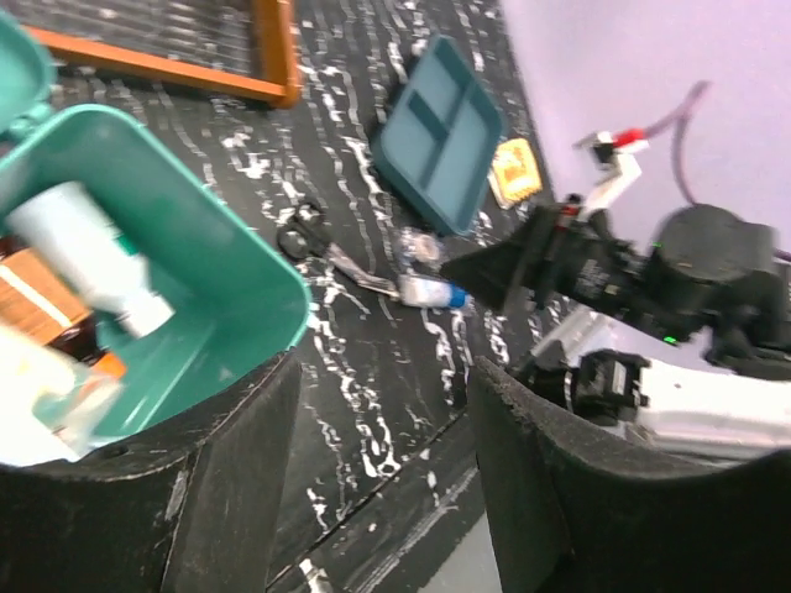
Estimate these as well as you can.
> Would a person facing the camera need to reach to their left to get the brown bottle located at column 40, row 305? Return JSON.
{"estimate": "no"}
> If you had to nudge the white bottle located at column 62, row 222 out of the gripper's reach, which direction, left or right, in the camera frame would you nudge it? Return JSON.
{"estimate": "left"}
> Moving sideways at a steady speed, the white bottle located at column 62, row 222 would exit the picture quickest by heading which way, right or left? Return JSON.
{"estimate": "left"}
